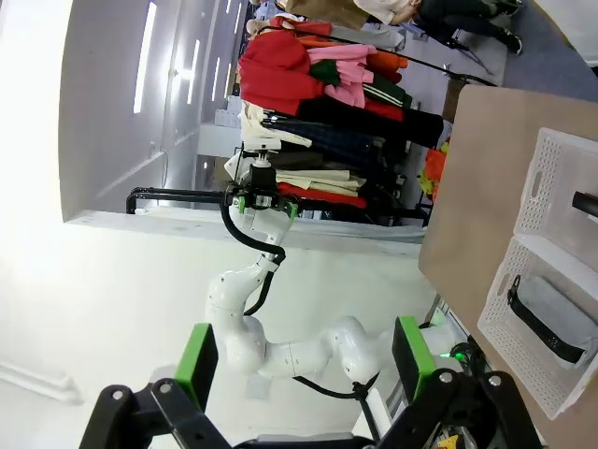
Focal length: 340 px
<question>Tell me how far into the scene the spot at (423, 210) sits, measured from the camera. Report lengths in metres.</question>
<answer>2.480 m</answer>
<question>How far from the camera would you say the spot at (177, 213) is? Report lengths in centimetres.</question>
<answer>217.6 cm</answer>
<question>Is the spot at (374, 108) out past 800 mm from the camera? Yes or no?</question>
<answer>yes</answer>
